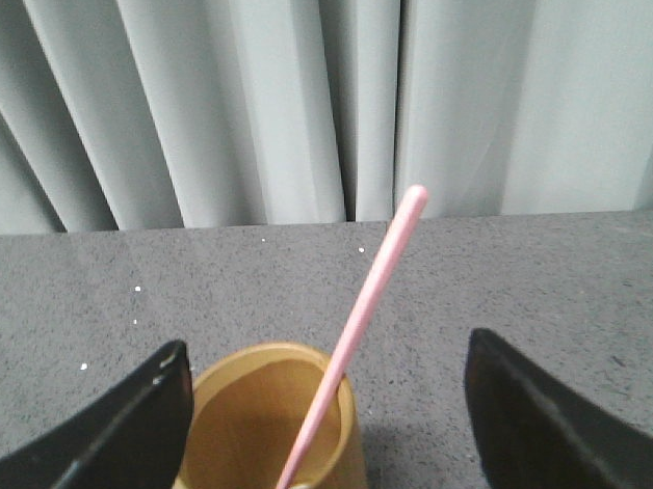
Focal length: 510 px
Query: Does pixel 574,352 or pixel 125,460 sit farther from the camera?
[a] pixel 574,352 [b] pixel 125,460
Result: [a]
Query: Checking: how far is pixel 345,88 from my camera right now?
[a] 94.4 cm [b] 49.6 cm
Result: [b]
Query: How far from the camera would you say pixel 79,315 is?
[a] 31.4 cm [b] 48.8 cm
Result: [b]
